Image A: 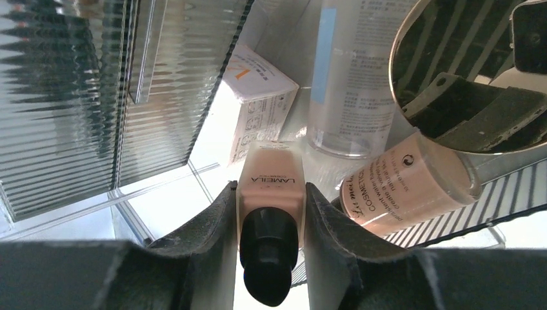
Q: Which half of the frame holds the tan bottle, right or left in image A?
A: right
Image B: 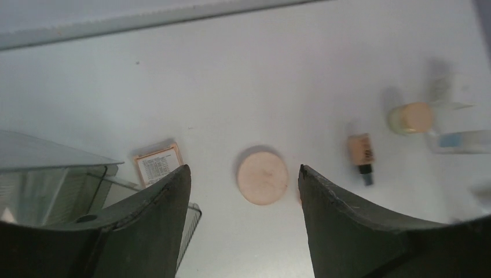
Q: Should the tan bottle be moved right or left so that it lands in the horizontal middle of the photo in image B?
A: left
